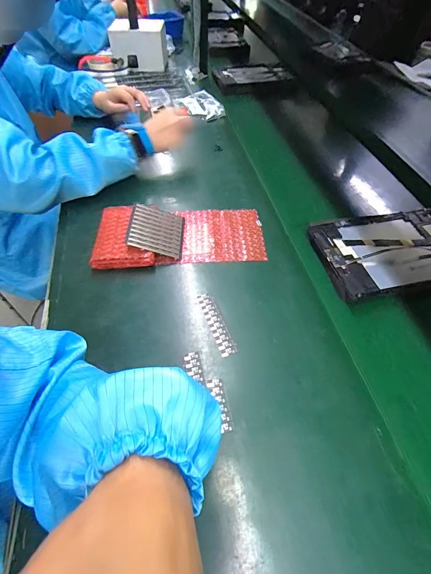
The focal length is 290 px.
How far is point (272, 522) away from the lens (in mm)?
275

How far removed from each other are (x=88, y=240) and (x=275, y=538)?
18.37 inches

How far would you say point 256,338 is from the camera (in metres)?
0.382

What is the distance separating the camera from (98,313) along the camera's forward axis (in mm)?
411

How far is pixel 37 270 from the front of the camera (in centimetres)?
74.1

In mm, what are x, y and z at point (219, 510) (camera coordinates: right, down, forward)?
(3, 215, 280)

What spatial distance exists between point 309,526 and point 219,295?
27.0 cm

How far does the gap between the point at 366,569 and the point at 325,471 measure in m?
0.075

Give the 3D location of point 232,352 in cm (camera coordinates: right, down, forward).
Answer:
(2.1, 8.3, 37.2)

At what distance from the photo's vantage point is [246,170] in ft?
2.042

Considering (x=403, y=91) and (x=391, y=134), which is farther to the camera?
(x=391, y=134)

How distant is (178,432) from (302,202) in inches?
49.72

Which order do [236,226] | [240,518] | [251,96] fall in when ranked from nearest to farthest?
[240,518], [236,226], [251,96]

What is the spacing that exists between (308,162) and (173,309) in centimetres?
100.2

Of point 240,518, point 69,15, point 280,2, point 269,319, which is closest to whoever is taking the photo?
point 240,518

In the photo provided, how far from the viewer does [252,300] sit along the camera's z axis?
41.5cm

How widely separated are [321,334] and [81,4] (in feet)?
3.872

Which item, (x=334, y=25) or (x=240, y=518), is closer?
(x=240, y=518)

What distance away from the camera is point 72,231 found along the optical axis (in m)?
0.500

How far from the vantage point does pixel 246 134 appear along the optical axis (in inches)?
37.35

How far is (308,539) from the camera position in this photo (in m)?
0.267

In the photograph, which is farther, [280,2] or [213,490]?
[280,2]

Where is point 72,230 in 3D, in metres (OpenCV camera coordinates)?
(-0.245, -0.098, 0.501)
